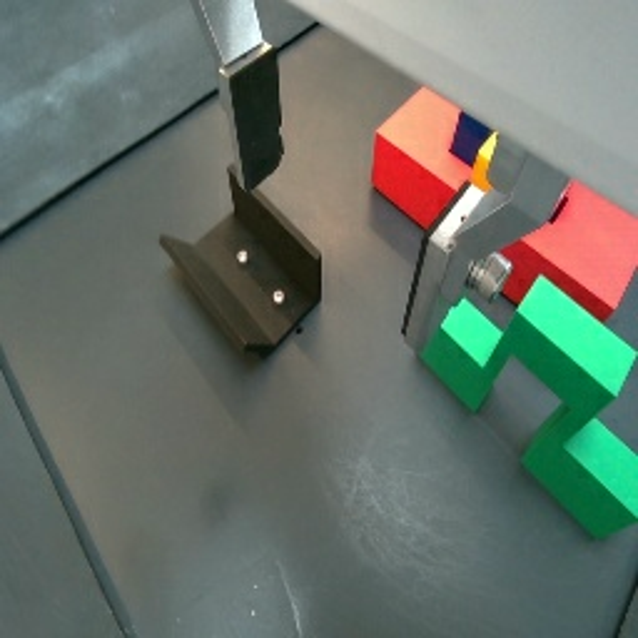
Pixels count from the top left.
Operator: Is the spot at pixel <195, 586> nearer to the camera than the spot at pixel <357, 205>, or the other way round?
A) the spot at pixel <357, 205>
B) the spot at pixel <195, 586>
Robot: B)
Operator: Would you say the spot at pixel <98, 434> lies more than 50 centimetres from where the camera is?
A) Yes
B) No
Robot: B)
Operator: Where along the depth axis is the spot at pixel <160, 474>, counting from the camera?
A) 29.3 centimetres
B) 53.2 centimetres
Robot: A)
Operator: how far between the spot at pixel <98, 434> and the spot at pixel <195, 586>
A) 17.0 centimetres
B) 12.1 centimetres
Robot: B)
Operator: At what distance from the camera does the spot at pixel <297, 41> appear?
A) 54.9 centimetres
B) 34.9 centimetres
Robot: A)
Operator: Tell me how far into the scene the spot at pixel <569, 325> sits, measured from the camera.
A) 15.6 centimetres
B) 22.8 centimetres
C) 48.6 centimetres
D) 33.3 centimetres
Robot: B)
